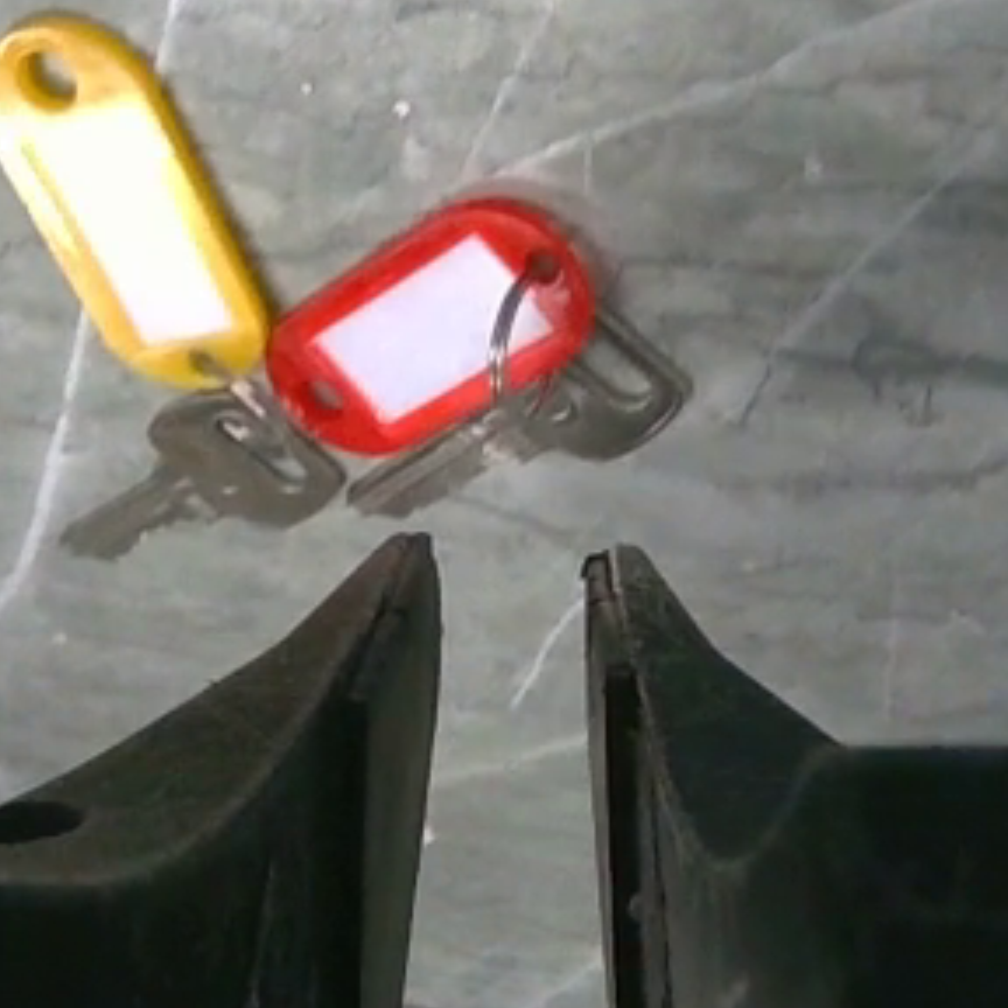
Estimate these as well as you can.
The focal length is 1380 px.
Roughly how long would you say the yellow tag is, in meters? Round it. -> 0.05 metres
